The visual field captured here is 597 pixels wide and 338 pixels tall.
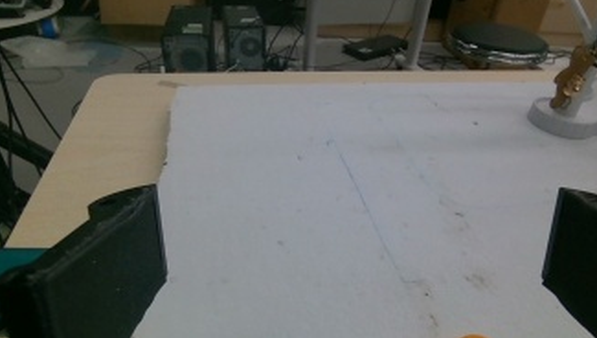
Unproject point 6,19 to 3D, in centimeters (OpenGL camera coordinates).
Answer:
(-154.9, 79.4, -219.0)

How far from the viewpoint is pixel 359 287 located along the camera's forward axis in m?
0.210

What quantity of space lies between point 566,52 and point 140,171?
3051 mm

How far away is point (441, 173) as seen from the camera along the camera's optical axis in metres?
0.300

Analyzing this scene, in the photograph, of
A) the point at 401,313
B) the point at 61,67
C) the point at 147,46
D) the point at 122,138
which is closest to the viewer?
the point at 401,313

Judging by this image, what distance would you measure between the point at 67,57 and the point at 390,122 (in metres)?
2.359

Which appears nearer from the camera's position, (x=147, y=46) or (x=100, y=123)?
(x=100, y=123)

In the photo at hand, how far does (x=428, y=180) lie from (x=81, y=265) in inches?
10.40

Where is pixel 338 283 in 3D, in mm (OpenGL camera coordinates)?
(22, -61, -211)

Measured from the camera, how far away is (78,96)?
1.872 meters

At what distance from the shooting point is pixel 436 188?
11.22 inches

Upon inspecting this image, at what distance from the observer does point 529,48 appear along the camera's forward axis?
3.992 ft

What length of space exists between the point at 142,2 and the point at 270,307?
2.589 metres

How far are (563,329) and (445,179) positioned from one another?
12.7cm

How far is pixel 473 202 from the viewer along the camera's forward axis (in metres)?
0.273

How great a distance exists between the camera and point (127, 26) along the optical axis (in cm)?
261.8

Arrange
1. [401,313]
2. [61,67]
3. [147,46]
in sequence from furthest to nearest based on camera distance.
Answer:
[147,46], [61,67], [401,313]

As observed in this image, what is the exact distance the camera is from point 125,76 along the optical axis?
45.8cm

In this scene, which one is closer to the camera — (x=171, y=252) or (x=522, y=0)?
(x=171, y=252)

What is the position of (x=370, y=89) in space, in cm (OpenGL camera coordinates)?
(7.6, 8.4, -42.0)

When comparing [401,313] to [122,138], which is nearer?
[401,313]

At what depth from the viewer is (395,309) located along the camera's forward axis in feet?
0.654

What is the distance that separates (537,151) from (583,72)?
80 mm
